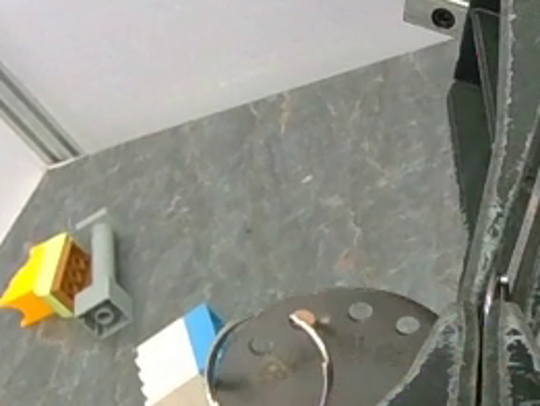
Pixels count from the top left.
The distance from the camera to pixel [387, 52] comes out to 0.89 meters.
Straight-line distance, pixel [387, 52] to pixel [443, 284]: 0.36 meters.
The depth of pixel [131, 396] is 0.69 meters.
Between pixel [164, 7] and pixel [447, 220], the more distant from the lens is pixel [164, 7].
Seen from the camera, pixel [81, 15] lies at a depth of 0.96 meters.
The camera is separated from pixel [294, 233] by 0.73 meters.
The distance between the lens and pixel [443, 284] is 0.59 meters.
The Euclidean distance from pixel [131, 396] to pixel [294, 233] measures 0.17 meters.
